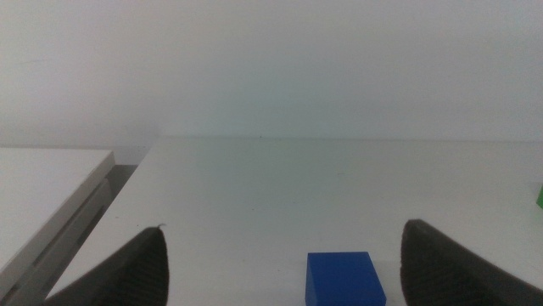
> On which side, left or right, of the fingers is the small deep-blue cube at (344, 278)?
right
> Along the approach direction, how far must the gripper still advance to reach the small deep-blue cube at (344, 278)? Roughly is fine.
14 cm
